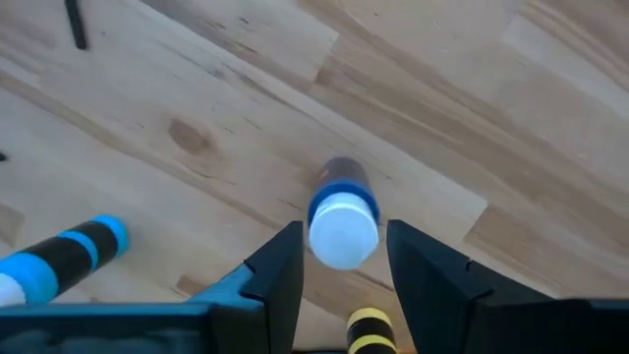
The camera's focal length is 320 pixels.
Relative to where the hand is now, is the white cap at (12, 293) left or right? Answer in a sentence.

To reach the white cap at (12, 293), the hand has to go left.

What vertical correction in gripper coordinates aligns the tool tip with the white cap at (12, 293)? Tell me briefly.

It's 5.4 centimeters down.

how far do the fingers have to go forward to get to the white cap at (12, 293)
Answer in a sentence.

The white cap at (12, 293) lies ahead of the gripper tips, along the gripper axis, by 3.1 centimeters.

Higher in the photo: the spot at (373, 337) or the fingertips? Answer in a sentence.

In the photo, the fingertips appear higher than the spot at (373, 337).

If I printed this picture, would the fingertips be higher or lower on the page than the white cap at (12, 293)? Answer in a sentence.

The fingertips are higher in the picture.

